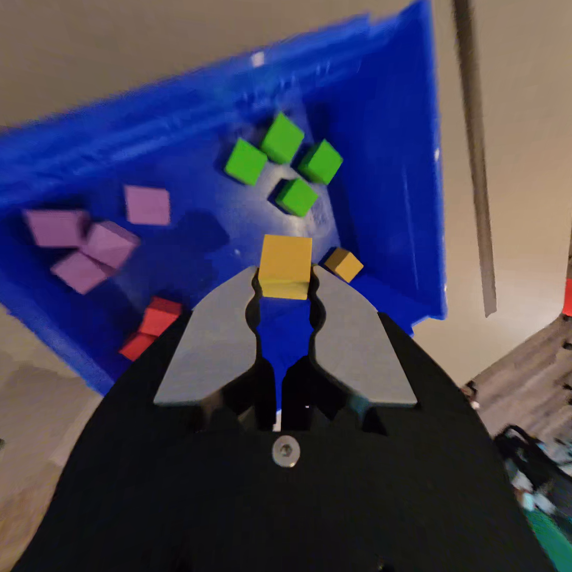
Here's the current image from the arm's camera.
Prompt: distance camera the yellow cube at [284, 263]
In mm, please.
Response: About 118 millimetres

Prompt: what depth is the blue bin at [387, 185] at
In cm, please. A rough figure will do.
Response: About 20 centimetres

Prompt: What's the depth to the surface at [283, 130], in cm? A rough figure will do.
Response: About 19 centimetres

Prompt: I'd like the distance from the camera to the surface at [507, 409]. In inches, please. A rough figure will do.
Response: About 88 inches

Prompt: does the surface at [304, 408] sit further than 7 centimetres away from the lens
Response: Yes

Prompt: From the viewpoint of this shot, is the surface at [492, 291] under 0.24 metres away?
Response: No

